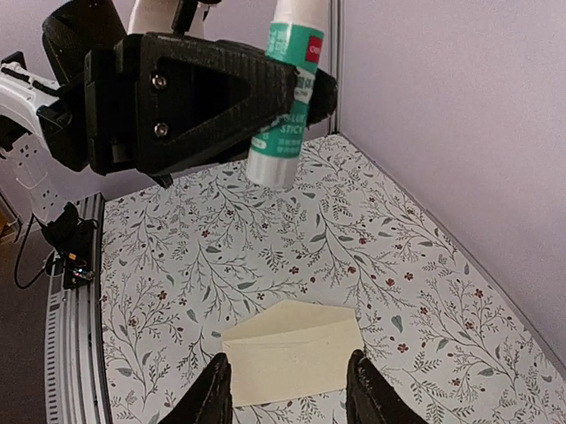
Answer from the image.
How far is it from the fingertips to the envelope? 37.2 centimetres
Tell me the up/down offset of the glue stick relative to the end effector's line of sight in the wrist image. 10.7 centimetres up
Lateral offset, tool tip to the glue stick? 0.4 centimetres right
